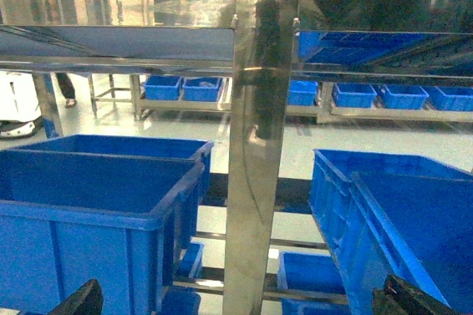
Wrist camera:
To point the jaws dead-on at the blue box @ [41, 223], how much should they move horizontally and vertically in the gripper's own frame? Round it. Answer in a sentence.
It's 22 cm to the left and 16 cm down in the gripper's frame.

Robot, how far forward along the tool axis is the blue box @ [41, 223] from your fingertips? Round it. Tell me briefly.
27 cm or so.

